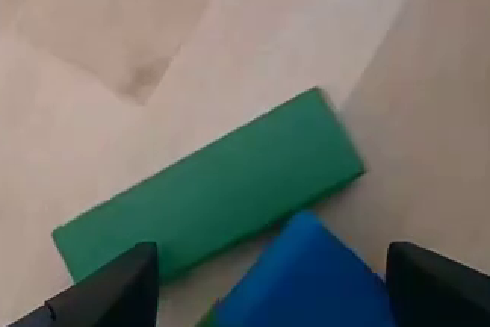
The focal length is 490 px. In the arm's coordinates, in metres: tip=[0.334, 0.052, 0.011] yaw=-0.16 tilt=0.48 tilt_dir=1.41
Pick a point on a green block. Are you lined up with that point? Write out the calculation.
Green block: pixel (285, 159)
Going straight down, the gripper lands at: (268, 272)
Gap right in the picture ≈ 0.004 m
Gap up in the picture ≈ 0.026 m
Picture right, in the arm's axes = (cos(yaw), sin(yaw)) = (cos(-0.16), sin(-0.16)) = (0.987, -0.159)
Picture up, in the arm's axes = (-sin(yaw), cos(yaw)) = (0.159, 0.987)
Move = gap right × picture right + gap up × picture up = 0.004 × (0.987, -0.159) + 0.026 × (0.159, 0.987) = (0.008, 0.025) m
Goal = tip + move = (0.334, 0.052) + (0.008, 0.025) = (0.342, 0.077) m
Length of the move = √(0.008² + 0.025²) = 0.026 m
Lined up (within 0.02 m)? 0.026 ≥ 0.02, so no
